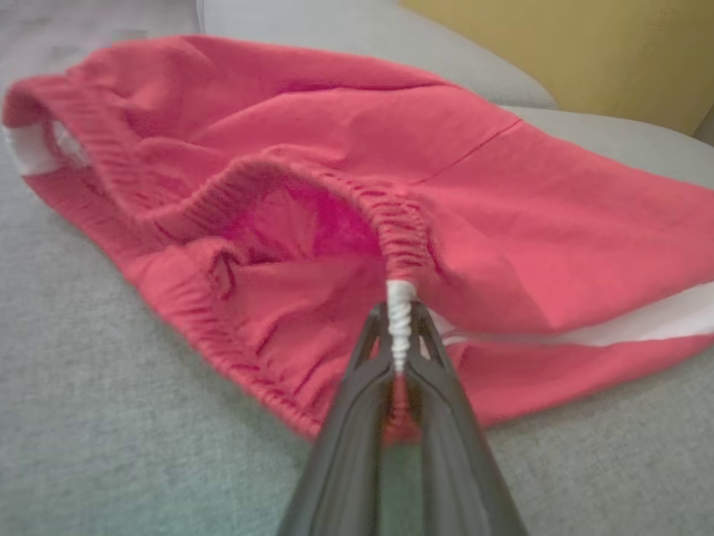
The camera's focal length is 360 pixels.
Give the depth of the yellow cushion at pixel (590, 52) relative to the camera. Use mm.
607 mm

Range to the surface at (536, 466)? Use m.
0.100 m

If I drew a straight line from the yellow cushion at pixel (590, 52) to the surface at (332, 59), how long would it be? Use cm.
64.9 cm

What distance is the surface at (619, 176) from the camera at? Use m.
0.208 m

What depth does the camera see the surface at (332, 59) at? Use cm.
20.1 cm

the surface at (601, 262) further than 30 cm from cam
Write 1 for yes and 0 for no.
0

